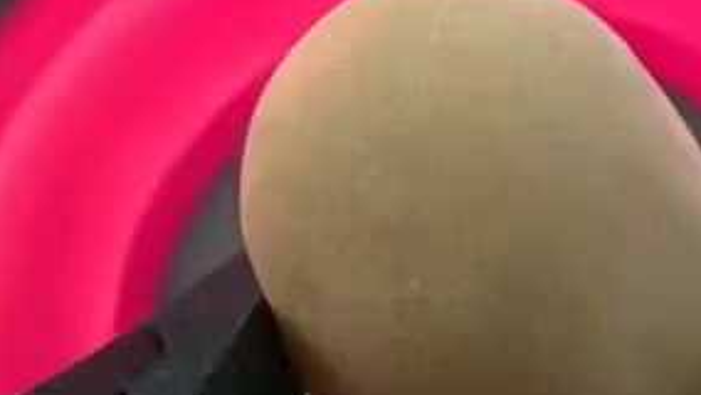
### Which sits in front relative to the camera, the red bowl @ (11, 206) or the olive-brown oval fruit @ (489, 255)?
Going with the olive-brown oval fruit.

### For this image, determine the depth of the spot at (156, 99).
I'd say 0.152 meters.

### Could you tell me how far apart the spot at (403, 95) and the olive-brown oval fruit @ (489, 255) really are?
Best guess: 0.017 meters.

